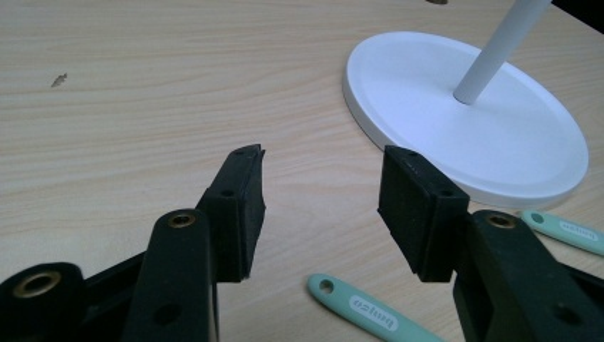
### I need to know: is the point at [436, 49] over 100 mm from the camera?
yes

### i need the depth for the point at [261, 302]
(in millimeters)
146 mm

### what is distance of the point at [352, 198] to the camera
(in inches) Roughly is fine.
8 in

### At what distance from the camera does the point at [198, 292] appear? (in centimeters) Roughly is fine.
5 cm

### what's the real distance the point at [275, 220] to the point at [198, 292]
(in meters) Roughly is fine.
0.12 m

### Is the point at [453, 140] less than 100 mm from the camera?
no

